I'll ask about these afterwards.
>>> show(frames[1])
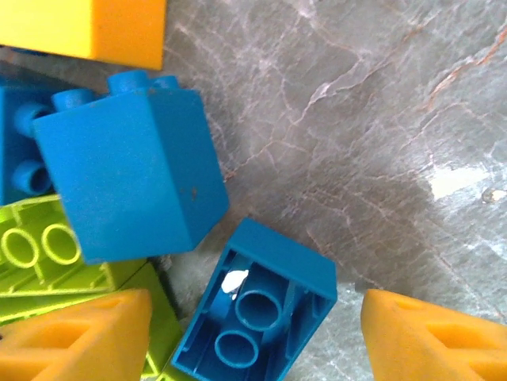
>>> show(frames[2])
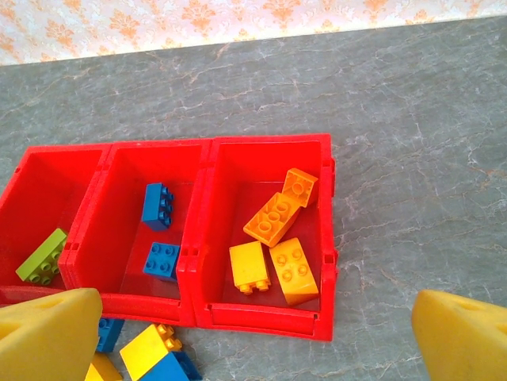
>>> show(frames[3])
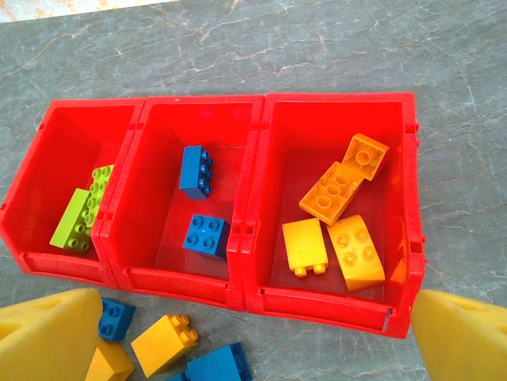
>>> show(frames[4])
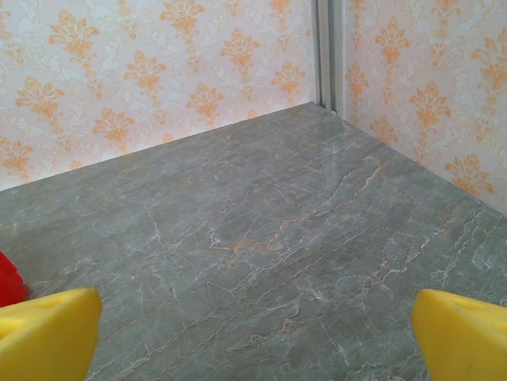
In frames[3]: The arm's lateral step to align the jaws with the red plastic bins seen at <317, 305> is 4.4 centimetres to the right.
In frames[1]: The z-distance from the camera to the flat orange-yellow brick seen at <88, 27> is 6.3 centimetres.
